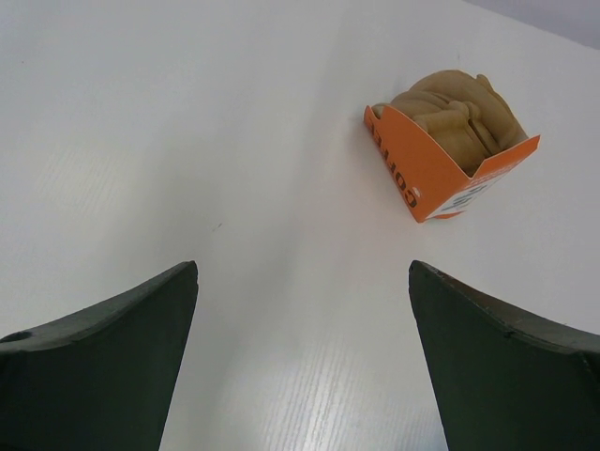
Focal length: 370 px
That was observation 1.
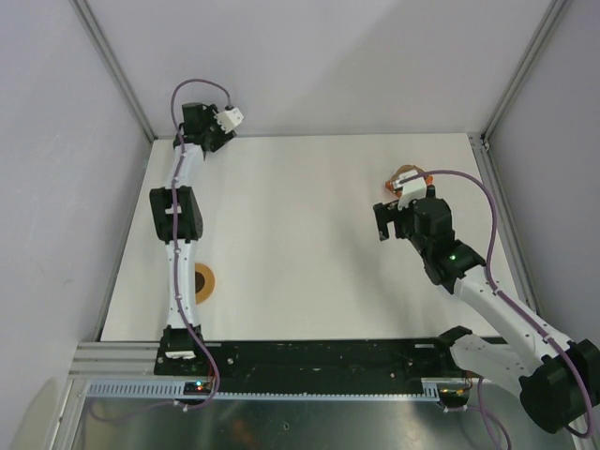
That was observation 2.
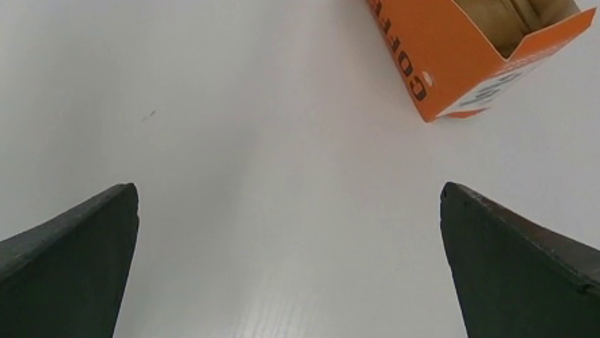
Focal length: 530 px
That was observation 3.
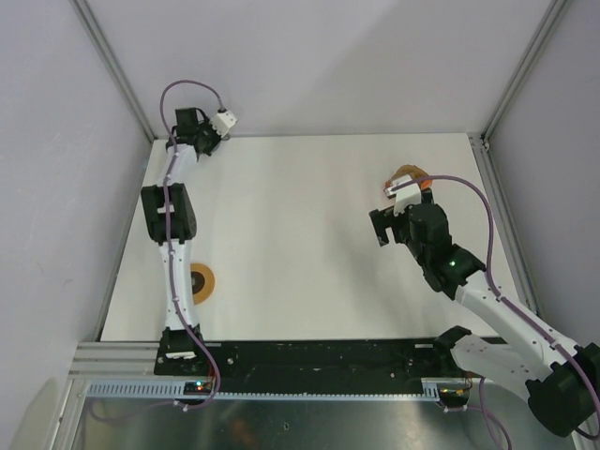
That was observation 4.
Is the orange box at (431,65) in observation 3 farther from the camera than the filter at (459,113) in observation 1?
yes
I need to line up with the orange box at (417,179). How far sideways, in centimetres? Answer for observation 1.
right by 9.7 cm
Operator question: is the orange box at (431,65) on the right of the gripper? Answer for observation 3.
yes
